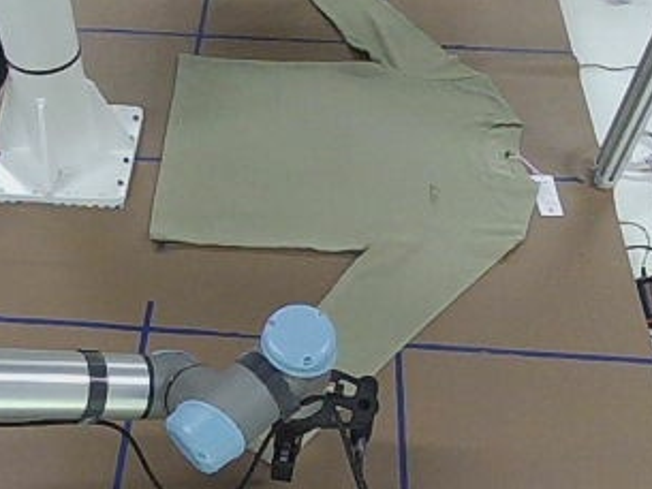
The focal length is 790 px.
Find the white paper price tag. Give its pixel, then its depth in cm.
(548, 199), 142.2 cm
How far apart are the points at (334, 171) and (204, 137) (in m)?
0.263
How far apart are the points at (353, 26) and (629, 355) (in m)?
0.956
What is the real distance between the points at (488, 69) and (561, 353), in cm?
72.4
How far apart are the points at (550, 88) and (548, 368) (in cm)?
71.7
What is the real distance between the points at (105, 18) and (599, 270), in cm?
117.8
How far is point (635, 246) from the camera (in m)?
1.482
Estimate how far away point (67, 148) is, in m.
1.399
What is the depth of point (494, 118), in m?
1.543
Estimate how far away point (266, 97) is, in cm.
158.6
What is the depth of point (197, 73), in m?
1.628
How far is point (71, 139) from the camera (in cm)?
138.5
